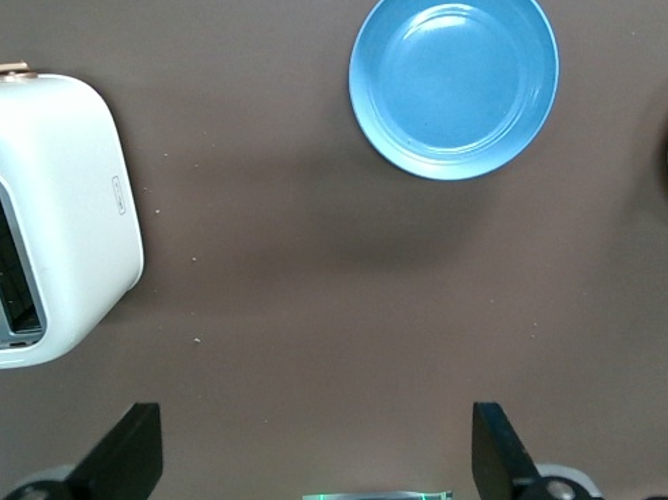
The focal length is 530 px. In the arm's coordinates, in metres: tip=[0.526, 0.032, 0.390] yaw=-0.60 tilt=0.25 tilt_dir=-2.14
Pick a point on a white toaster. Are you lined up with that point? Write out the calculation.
White toaster: at (18, 153)
Where the gripper would land: (337, 144)
Gap right in the image ≈ -0.227 m
Gap up in the image ≈ 0.034 m
Image right, in the arm's axes = (cos(yaw), sin(yaw)) = (cos(-0.60), sin(-0.60)) = (0.825, -0.565)
Image up, in the arm's axes = (-sin(yaw), cos(yaw)) = (0.565, 0.825)
Move = gap right × image right + gap up × image up = -0.227 × (0.825, -0.565) + 0.034 × (0.565, 0.825) = (-0.168, 0.156) m
New position = tip + move = (0.526, 0.032) + (-0.168, 0.156) = (0.358, 0.188) m
Distance to move = √((-0.168)² + 0.156²) = 0.229 m
Lined up (within 0.02 m)? 0.229 ≥ 0.02, so no
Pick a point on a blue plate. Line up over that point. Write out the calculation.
Blue plate: at (454, 61)
Where the gripper would land: (337, 144)
Gap right in the image ≈ 0.117 m
Gap up in the image ≈ 0.079 m
Image right, in the arm's axes = (cos(yaw), sin(yaw)) = (cos(-0.60), sin(-0.60)) = (0.825, -0.565)
Image up, in the arm's axes = (-sin(yaw), cos(yaw)) = (0.565, 0.825)
Move = gap right × image right + gap up × image up = 0.117 × (0.825, -0.565) + 0.079 × (0.565, 0.825) = (0.141, -0.001) m
New position = tip + move = (0.526, 0.032) + (0.141, -0.001) = (0.667, 0.031) m
Distance to move = √(0.141² + (-0.001)²) = 0.141 m
Lined up to begin with (within 0.02 m)? 0.141 ≥ 0.02, so no
